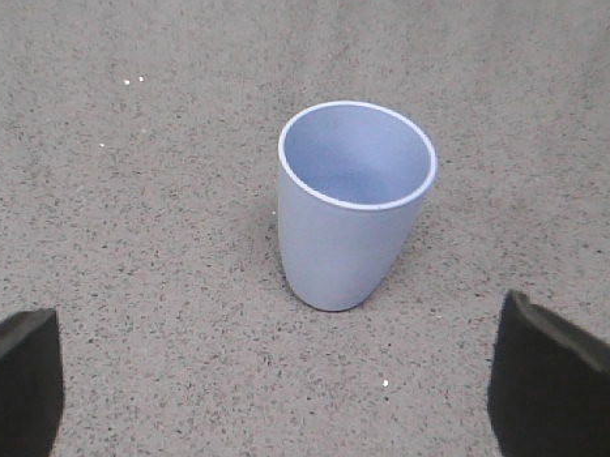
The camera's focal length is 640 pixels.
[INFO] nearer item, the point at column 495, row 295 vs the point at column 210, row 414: The point at column 210, row 414
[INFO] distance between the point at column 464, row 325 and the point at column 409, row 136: 4.7 inches
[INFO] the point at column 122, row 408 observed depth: 12.8 inches
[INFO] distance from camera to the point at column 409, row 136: 13.0 inches
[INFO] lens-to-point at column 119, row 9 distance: 22.0 inches
